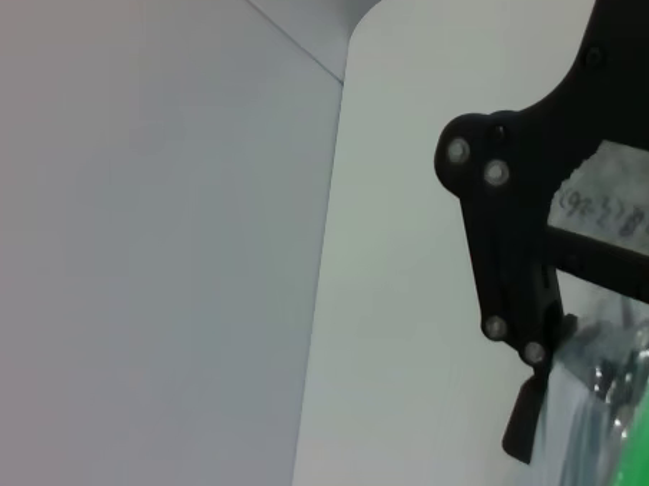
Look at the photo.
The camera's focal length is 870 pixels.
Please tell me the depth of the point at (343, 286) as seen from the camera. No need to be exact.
55 centimetres
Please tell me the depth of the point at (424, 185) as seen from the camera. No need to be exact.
54 centimetres
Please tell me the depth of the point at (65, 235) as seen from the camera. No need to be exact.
44 centimetres
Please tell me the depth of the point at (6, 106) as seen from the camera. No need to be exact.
44 centimetres
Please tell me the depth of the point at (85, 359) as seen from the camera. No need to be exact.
42 centimetres
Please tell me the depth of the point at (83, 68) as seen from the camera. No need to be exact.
49 centimetres
